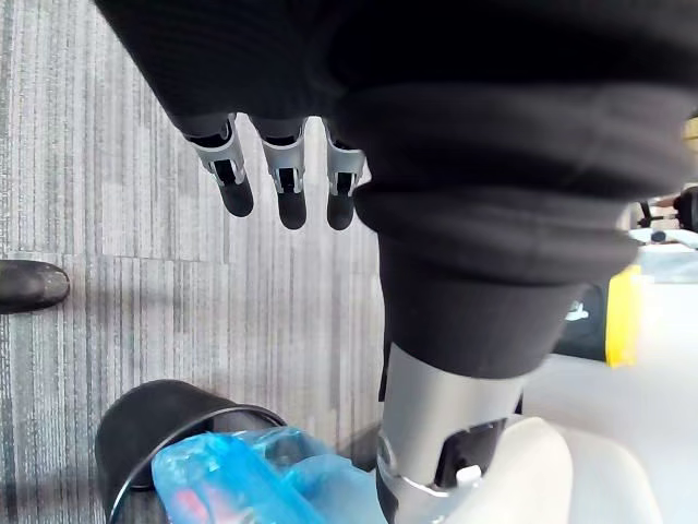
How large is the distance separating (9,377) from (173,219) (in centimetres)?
28.2

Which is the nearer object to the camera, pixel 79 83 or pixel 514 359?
pixel 514 359

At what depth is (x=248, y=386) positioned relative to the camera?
617 mm

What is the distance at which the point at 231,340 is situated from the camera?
1.946 feet

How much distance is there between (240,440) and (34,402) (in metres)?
0.320

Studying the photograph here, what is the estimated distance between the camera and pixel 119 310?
48.0 cm

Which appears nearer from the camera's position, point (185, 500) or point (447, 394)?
point (447, 394)

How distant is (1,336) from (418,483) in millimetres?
551

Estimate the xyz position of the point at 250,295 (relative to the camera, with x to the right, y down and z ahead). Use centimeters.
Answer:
(-20.2, 4.2, 61.9)

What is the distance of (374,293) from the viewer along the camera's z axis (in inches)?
34.01

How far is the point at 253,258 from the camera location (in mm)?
625

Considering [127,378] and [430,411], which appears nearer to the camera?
[430,411]

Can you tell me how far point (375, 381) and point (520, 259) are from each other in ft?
2.817

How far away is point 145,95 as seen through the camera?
0.502m

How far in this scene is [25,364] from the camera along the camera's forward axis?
1.350ft

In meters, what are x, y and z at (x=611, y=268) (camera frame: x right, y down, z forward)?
(0.043, -0.001, 0.056)

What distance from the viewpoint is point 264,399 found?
25.18 inches
